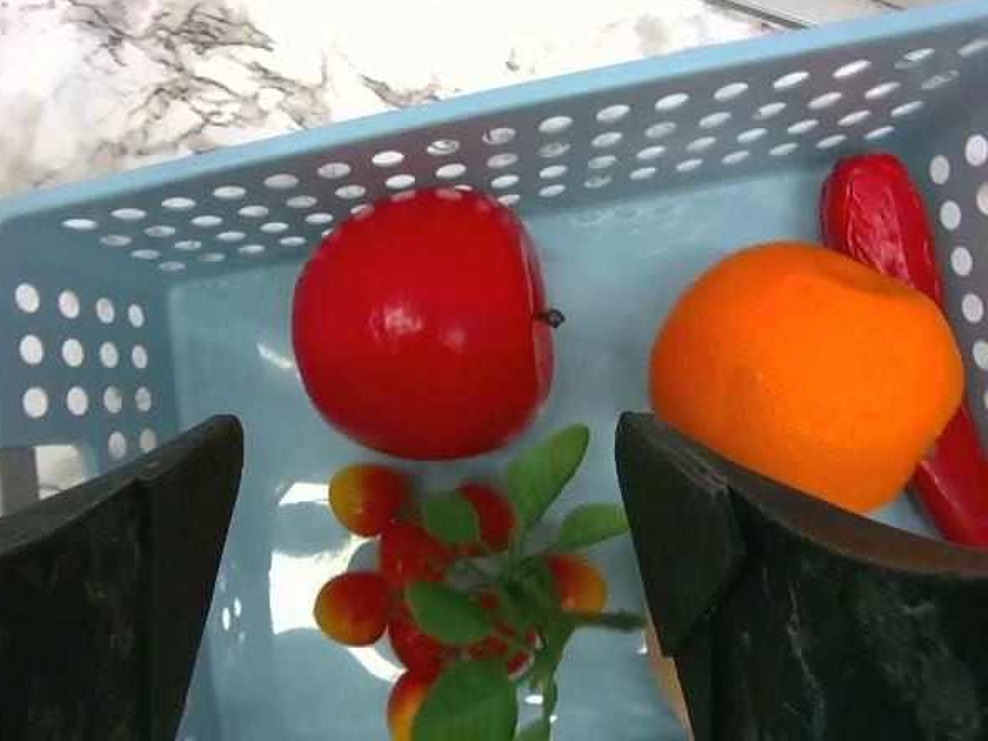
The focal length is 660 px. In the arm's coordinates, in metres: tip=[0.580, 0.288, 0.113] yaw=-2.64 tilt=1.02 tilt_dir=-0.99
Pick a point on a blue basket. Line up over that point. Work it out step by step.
Blue basket: pixel (119, 300)
Going straight down, the gripper lands at: (442, 426)
Error right in the picture ≈ -0.113 m
Error up in the picture ≈ 0.043 m
Picture right, in the arm's axes = (cos(yaw), sin(yaw)) = (cos(-2.64), sin(-2.64)) = (-0.877, -0.481)
Picture up, in the arm's axes = (-sin(yaw), cos(yaw)) = (0.481, -0.877)
Move = error right * picture right + error up * picture up = -0.113 * (-0.877, -0.481) + 0.043 * (0.481, -0.877) = (0.120, 0.017) m
New position = tip + move = (0.580, 0.288) + (0.120, 0.017) = (0.700, 0.305) m
Length of the move = sqrt(0.120^2 + 0.017^2) = 0.121 m
Lined up to begin with (within 0.02 m)? 0.121 >= 0.02, so no
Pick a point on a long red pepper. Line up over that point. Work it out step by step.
Long red pepper: pixel (875, 220)
Going straight down, the gripper lands at: (442, 426)
Error right in the picture ≈ 0.128 m
Error up in the picture ≈ 0.061 m
Picture right, in the arm's axes = (cos(yaw), sin(yaw)) = (cos(-2.64), sin(-2.64)) = (-0.877, -0.481)
Picture up, in the arm's axes = (-sin(yaw), cos(yaw)) = (0.481, -0.877)
Move = error right * picture right + error up * picture up = 0.128 * (-0.877, -0.481) + 0.061 * (0.481, -0.877) = (-0.083, -0.115) m
New position = tip + move = (0.580, 0.288) + (-0.083, -0.115) = (0.497, 0.173) m
Length of the move = sqrt((-0.083)^2 + (-0.115)^2) = 0.142 m
Lined up to begin with (within 0.02 m)? 0.142 >= 0.02, so no
